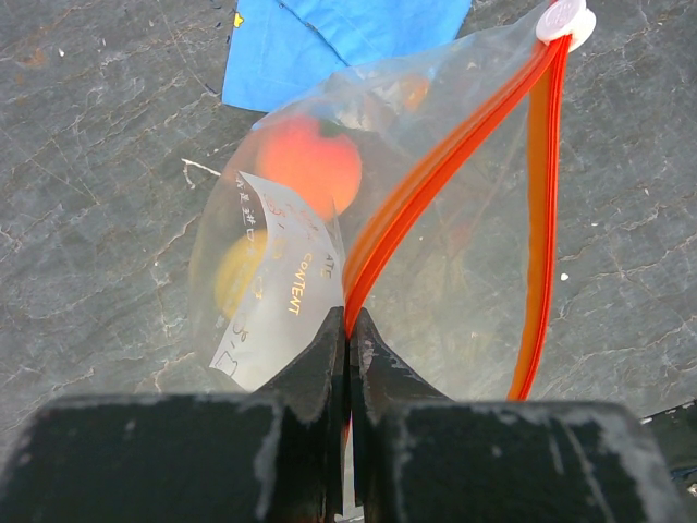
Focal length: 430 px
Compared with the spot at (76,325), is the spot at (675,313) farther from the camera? Yes.
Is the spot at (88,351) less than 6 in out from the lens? No.
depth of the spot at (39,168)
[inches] 13.0
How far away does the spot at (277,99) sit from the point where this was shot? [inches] 13.6
